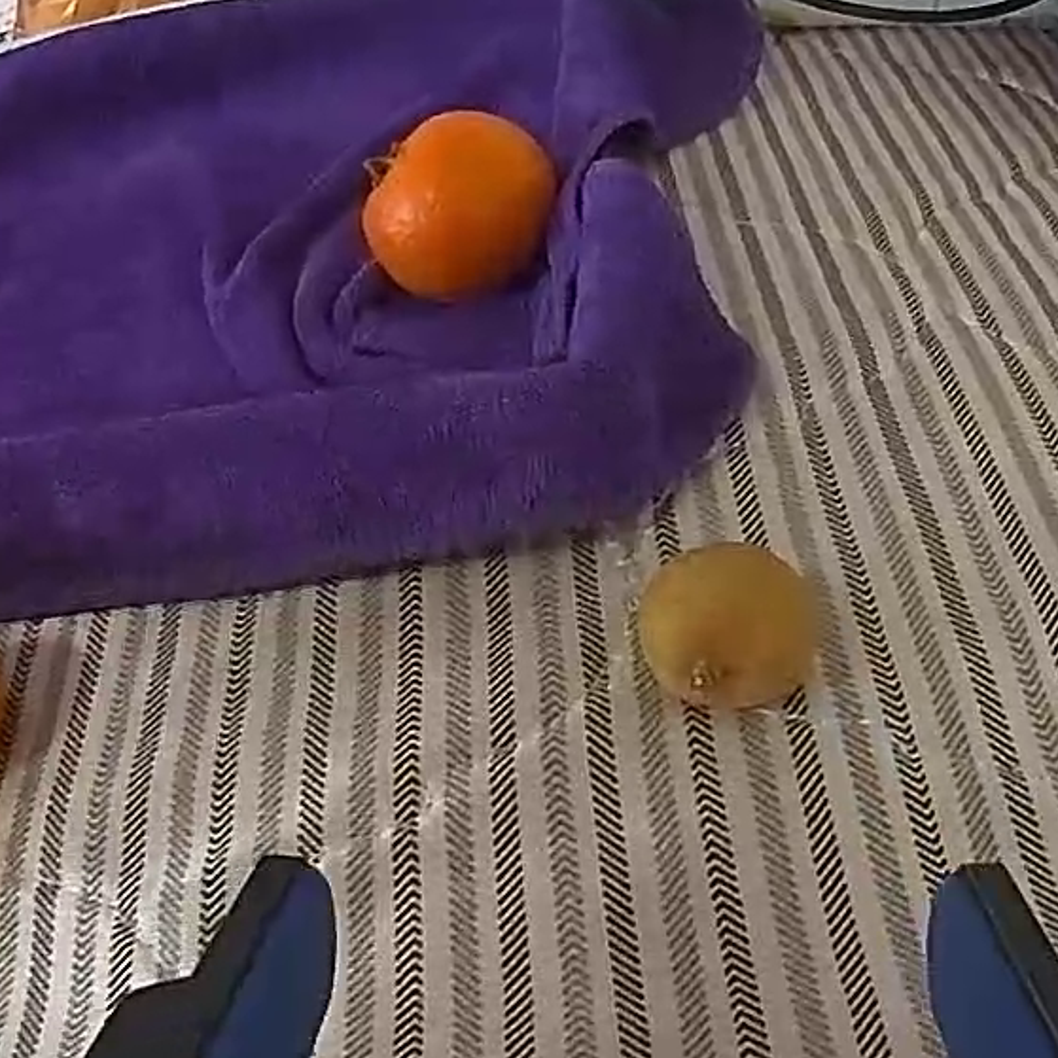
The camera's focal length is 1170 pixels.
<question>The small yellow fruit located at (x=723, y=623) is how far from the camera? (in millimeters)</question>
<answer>175 millimetres</answer>
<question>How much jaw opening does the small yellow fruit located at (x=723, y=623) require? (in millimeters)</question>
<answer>28 millimetres</answer>
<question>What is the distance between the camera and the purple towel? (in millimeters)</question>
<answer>263 millimetres</answer>
